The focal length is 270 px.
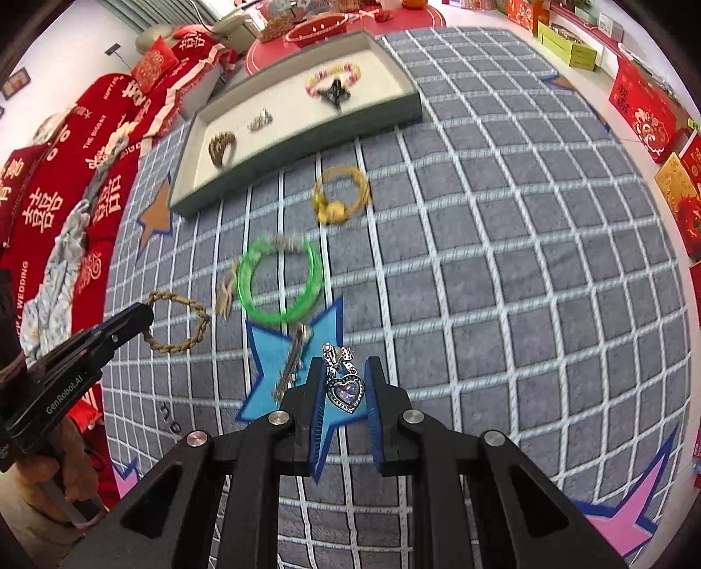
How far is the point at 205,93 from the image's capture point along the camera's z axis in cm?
120.2

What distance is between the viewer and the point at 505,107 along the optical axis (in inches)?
6.95

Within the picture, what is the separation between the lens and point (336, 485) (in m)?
0.163

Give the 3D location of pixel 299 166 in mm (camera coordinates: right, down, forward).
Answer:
(-42, -127, 235)

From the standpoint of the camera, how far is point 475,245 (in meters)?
0.167

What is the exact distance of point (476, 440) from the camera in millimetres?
63

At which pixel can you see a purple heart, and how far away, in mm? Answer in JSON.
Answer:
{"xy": [346, 392], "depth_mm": 117}

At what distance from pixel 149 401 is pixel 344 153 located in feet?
1.147

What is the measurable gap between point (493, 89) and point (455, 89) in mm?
43

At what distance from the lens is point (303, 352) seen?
19.3 centimetres

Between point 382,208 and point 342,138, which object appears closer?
point 382,208

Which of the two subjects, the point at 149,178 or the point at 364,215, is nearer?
the point at 364,215

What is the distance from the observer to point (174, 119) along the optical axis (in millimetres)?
928

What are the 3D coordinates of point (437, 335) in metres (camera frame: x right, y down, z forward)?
(0.061, 0.023, 0.164)

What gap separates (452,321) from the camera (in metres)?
0.163

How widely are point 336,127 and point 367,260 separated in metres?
0.126

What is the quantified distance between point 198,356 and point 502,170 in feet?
1.031

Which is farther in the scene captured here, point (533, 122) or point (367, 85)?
point (367, 85)
